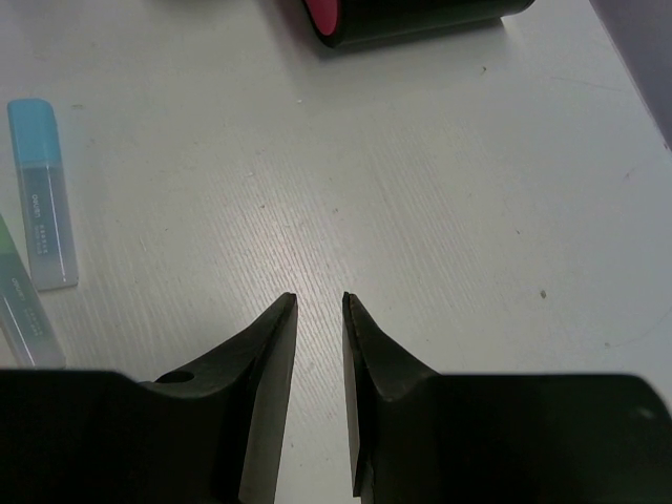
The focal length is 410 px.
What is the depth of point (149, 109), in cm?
28.5
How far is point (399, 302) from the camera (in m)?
0.305
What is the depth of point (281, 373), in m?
0.123
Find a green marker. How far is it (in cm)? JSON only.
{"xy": [24, 320], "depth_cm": 23.5}
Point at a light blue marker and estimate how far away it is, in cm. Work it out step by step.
Position in the image: (49, 242)
Endpoints: (29, 99), (56, 288)
Span in the image = sqrt((56 - 29)^2 + (288 - 99)^2) = 191 px
True span ≈ 11.9 cm
Distance from the camera = focal length * true span / span in the image = 410 * 11.9 / 191 = 25.5 cm
